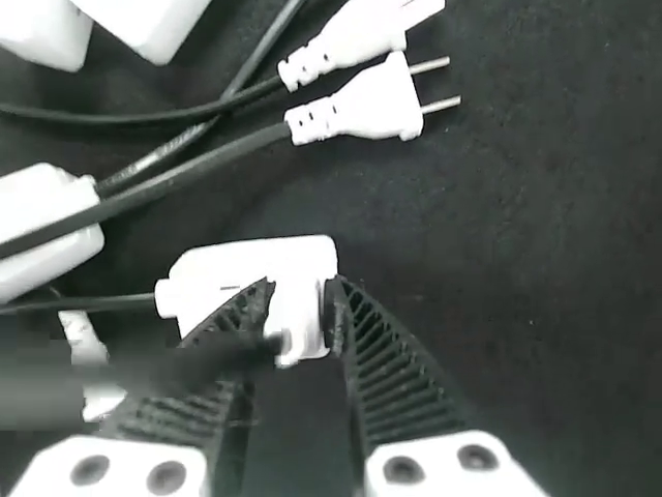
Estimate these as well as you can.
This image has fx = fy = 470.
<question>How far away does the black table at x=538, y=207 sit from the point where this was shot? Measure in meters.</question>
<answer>The camera is 0.127 m from the black table at x=538, y=207.</answer>
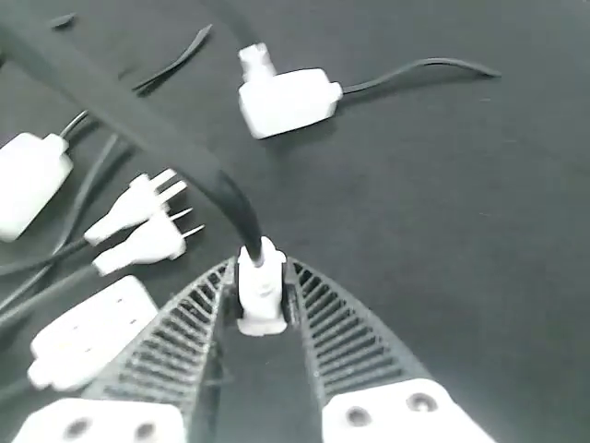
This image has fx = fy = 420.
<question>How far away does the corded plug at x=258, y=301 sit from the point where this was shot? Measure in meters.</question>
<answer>The camera is 0.123 m from the corded plug at x=258, y=301.</answer>
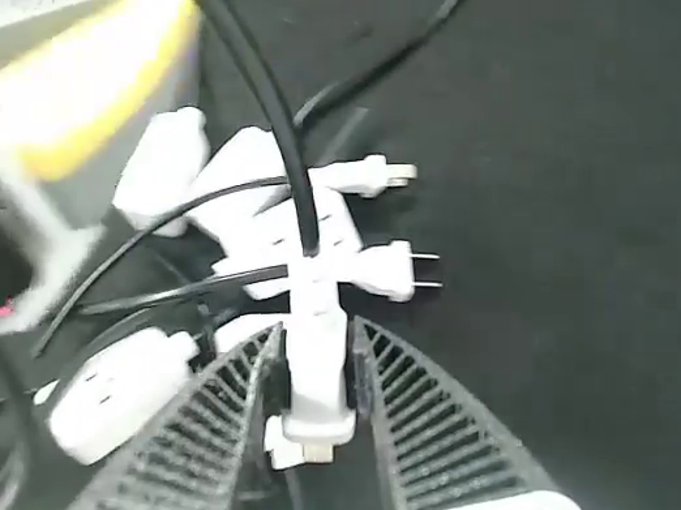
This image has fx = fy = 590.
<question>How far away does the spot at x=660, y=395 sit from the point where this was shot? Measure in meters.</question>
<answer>The camera is 0.228 m from the spot at x=660, y=395.</answer>
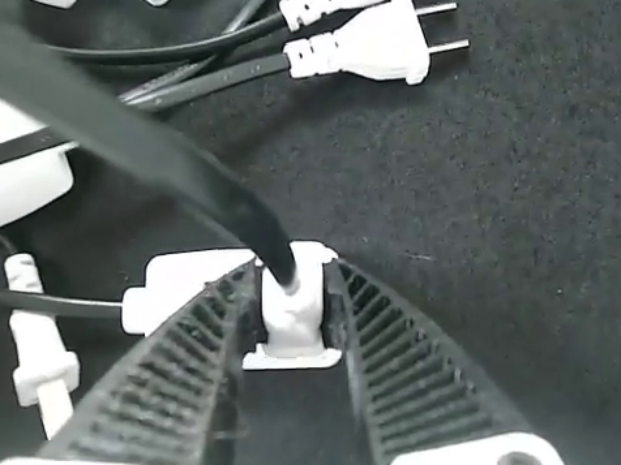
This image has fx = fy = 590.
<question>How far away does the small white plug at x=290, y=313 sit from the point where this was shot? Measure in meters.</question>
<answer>The camera is 0.123 m from the small white plug at x=290, y=313.</answer>
